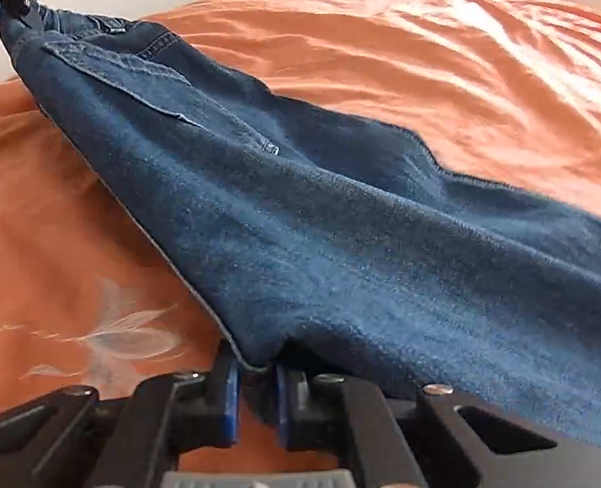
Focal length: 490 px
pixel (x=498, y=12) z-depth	687 mm.
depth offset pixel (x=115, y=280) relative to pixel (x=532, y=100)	-208 mm.
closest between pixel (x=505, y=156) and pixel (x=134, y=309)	Pixel (x=134, y=309).
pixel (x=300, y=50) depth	512 mm.
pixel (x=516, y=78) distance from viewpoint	497 mm.
